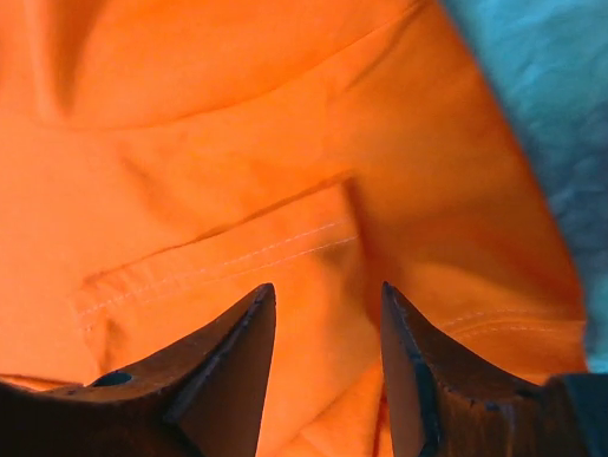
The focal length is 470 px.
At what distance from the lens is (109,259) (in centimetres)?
21.5

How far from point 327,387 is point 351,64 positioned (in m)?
0.13

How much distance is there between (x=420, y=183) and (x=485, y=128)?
26 mm

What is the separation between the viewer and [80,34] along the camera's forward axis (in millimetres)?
162

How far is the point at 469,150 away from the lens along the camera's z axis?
0.14m

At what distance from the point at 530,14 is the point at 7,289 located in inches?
10.50

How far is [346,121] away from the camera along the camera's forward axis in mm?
148

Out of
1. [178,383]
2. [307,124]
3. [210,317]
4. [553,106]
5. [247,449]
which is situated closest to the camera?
[178,383]

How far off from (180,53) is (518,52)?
10.5 cm

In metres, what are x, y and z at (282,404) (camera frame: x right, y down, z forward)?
(-0.009, 0.076, 0.199)

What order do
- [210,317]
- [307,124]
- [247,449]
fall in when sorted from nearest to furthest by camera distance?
[247,449], [307,124], [210,317]

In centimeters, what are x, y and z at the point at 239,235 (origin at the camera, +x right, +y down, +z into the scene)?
(-2.4, 0.3, 18.0)

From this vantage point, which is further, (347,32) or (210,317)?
(210,317)

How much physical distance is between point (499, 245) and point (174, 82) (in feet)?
0.39

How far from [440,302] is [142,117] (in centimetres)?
12.5

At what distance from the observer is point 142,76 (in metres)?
0.16

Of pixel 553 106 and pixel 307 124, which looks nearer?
pixel 553 106

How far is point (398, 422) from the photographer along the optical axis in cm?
9.7

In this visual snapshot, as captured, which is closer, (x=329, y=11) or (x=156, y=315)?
(x=329, y=11)

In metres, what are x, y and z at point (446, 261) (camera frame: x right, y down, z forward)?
(0.049, 0.011, 0.156)

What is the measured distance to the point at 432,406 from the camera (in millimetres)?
64

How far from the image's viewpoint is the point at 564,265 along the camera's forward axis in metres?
0.14

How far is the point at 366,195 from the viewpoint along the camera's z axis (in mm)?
158
